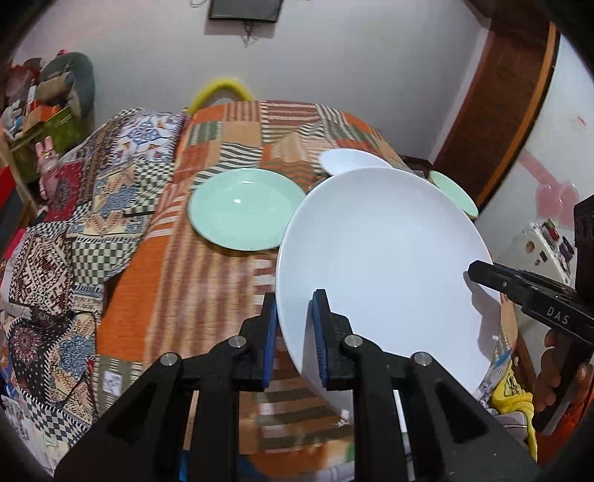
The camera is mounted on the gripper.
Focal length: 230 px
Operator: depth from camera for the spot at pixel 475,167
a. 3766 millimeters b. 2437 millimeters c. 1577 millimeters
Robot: c
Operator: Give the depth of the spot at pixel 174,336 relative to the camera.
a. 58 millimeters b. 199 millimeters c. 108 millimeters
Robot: b
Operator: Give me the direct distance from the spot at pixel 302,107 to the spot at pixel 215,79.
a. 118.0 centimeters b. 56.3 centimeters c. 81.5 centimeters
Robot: c
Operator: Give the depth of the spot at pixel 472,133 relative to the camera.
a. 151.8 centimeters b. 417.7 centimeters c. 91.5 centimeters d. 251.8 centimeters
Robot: a
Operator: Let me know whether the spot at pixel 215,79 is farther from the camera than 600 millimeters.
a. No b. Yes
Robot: b
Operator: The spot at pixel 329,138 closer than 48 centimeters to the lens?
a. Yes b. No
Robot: b
